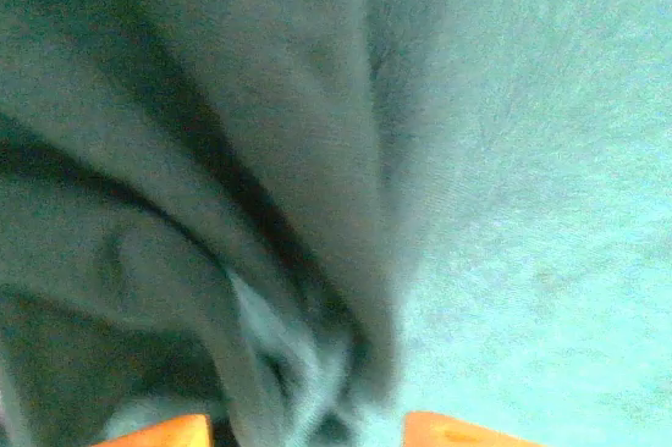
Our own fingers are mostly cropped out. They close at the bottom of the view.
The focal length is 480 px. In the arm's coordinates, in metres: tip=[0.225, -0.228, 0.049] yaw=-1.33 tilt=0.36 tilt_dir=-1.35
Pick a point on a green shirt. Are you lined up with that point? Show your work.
Green shirt: pixel (269, 332)
Where the gripper would land: (266, 355)
Gap right in the image ≈ 0.001 m
Gap up in the image ≈ 0.006 m
Image right, in the arm's axes = (cos(yaw), sin(yaw)) = (cos(-1.33), sin(-1.33)) = (0.238, -0.971)
Image up, in the arm's axes = (-sin(yaw), cos(yaw)) = (0.971, 0.238)
Move = gap right * image right + gap up * image up = 0.001 * (0.238, -0.971) + 0.006 * (0.971, 0.238) = (0.006, 0.000) m
New position = tip + move = (0.225, -0.228) + (0.006, 0.000) = (0.231, -0.228) m
Length of the move = sqrt(0.006^2 + 0.000^2) = 0.006 m
Lined up (within 0.02 m)? 0.006 < 0.02, so yes
